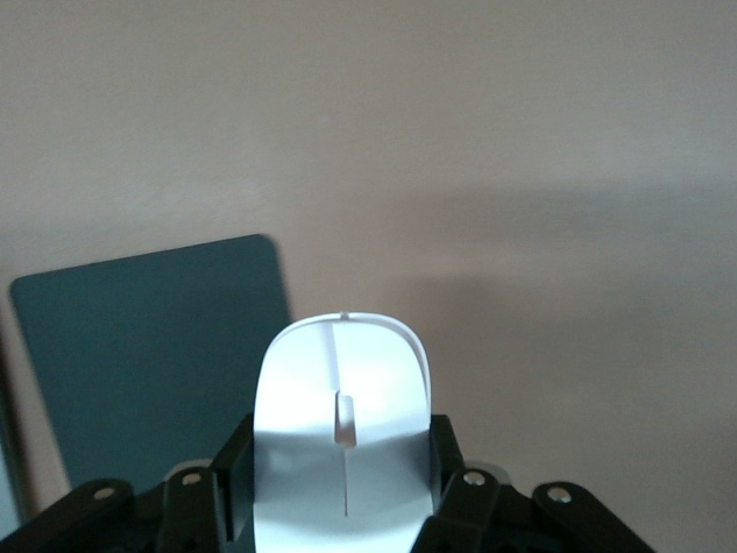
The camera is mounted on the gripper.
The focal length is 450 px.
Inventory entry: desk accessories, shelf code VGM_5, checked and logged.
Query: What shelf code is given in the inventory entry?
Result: The shelf code is VGM_5.
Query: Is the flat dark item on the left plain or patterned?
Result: It is a plain, solid colour with no visible pattern.
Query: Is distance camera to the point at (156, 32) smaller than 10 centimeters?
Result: no
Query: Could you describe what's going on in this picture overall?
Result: A white computer mouse is positioned between the black jaws of a gripper, with bright light falling on part of it. Behind it, a dark teal mat with rounded corners lies on a plain beige-grey surface. Soft shadows stretch across the right side of the surface.
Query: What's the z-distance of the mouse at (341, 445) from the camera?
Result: about 14.6 centimeters
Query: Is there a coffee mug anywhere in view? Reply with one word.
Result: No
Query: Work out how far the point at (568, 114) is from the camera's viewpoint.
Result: about 24.6 centimeters
